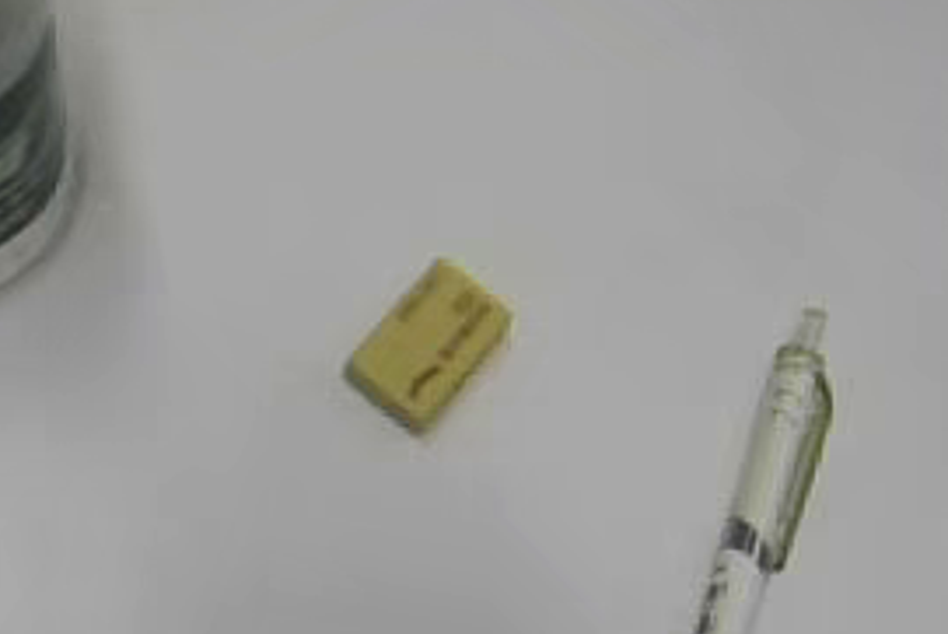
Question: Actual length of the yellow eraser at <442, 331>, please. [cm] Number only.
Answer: 3

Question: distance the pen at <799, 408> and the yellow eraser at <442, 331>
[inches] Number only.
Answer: 3

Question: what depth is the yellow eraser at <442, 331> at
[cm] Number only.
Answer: 36

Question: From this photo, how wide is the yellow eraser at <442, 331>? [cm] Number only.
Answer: 2

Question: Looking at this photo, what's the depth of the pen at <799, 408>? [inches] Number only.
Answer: 15

